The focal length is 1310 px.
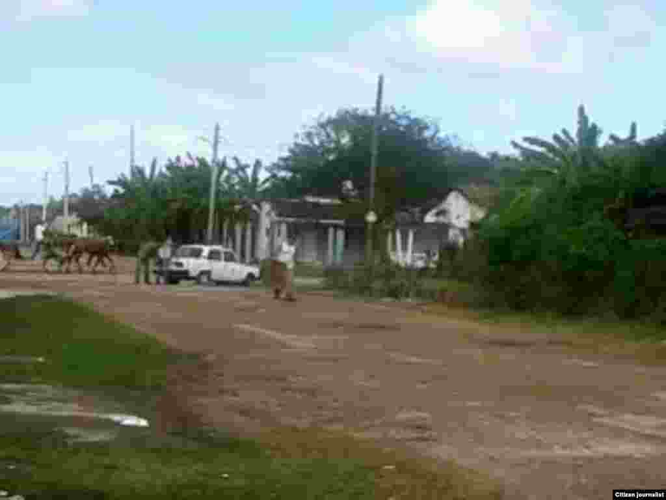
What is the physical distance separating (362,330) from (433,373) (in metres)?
9.19

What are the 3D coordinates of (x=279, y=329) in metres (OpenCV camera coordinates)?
(-1.10, 1.63, 26.81)

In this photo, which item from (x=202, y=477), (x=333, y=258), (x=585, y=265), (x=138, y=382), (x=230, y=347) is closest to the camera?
(x=202, y=477)

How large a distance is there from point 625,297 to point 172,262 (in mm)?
27744

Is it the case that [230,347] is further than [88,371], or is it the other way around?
[230,347]

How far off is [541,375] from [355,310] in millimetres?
17086

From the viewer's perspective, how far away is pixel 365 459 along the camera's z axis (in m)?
10.7

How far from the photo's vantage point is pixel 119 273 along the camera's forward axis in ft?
205

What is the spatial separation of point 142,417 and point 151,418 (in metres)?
0.10

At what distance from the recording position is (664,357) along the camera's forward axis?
23219mm

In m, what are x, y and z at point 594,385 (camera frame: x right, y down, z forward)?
(3.49, 1.80, 17.53)

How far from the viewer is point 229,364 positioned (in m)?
19.2

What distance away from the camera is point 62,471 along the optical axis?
365 inches

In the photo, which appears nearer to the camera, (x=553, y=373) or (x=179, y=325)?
(x=553, y=373)

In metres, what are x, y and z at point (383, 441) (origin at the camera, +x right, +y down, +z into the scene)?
(0.45, 1.73, 11.84)

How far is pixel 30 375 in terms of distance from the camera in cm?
1622

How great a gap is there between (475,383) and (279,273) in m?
23.3

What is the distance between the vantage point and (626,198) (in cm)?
3322

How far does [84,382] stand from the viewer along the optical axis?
52.1 feet

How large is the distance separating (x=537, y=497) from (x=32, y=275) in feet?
153

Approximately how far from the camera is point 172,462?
10.0 metres

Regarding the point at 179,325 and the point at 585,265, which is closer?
the point at 179,325

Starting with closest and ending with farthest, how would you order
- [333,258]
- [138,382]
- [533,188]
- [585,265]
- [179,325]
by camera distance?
1. [138,382]
2. [179,325]
3. [585,265]
4. [533,188]
5. [333,258]
